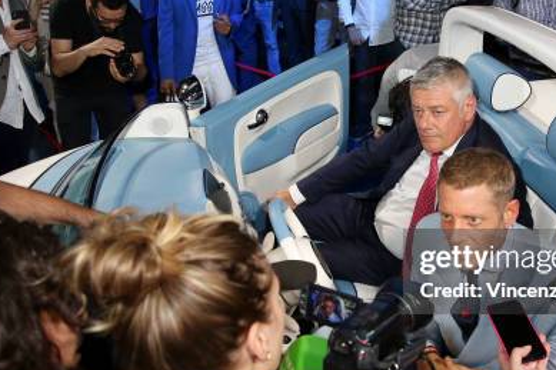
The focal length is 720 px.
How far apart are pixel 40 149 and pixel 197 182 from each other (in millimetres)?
2833

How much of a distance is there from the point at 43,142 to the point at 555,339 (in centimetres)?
370

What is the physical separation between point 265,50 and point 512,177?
186 inches

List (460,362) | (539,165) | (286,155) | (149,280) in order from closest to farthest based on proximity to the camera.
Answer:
1. (149,280)
2. (460,362)
3. (539,165)
4. (286,155)

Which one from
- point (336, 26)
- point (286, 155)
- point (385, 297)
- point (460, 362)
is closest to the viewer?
point (385, 297)

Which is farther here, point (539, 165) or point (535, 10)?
point (535, 10)

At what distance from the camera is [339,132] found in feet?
11.4

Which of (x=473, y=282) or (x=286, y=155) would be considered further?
(x=286, y=155)

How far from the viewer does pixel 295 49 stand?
6712 millimetres

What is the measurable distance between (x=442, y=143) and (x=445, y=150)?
4 centimetres

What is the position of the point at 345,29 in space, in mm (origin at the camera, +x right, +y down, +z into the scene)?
(515, -1194, 5496)

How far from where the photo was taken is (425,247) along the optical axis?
231 cm

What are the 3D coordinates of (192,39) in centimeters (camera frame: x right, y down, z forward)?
(-54, -93, 461)

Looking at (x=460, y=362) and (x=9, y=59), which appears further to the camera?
(x=9, y=59)

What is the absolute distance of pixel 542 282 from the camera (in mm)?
2007

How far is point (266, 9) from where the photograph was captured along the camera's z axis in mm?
6486

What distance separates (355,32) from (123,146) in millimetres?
3342

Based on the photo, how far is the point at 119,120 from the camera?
3933 mm

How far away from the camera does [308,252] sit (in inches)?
85.5

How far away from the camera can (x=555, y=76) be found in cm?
371

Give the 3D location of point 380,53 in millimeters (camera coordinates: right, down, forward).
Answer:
(764, -977, 5311)

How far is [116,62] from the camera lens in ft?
12.2

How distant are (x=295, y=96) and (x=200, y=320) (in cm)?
205
